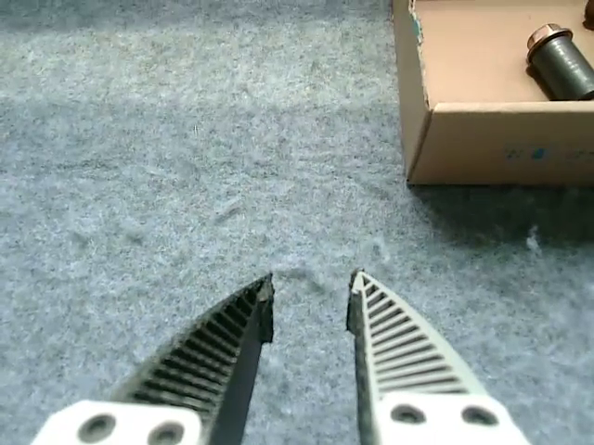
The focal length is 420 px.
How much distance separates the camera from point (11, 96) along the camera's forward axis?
24.0cm

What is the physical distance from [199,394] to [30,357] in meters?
0.13

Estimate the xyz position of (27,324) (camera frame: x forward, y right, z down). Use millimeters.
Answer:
(180, -116, 44)

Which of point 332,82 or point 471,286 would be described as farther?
point 332,82

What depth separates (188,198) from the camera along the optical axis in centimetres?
19.9

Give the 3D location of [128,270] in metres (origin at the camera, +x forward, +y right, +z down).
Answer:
(0.186, -0.075, 0.021)

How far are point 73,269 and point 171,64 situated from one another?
0.12m

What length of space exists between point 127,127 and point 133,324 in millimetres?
106

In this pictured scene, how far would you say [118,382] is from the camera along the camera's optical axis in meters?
0.17

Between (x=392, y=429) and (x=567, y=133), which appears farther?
(x=567, y=133)

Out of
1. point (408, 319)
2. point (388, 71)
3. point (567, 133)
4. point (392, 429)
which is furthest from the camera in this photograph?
point (388, 71)

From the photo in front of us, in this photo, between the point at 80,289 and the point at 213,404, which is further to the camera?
the point at 80,289

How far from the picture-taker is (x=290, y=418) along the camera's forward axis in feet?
0.51

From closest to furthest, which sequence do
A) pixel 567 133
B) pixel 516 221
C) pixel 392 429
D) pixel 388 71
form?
pixel 392 429 → pixel 567 133 → pixel 516 221 → pixel 388 71

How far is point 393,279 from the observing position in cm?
17.3

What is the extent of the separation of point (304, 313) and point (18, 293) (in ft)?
0.42

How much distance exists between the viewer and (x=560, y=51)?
0.19 m

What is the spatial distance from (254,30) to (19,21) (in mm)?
157

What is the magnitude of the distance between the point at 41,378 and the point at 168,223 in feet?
0.26

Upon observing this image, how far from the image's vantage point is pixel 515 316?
0.16 metres

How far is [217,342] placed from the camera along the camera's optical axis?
0.10m

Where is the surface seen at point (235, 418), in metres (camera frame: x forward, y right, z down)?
(0.091, -0.013, 0.042)

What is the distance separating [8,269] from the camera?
0.19m
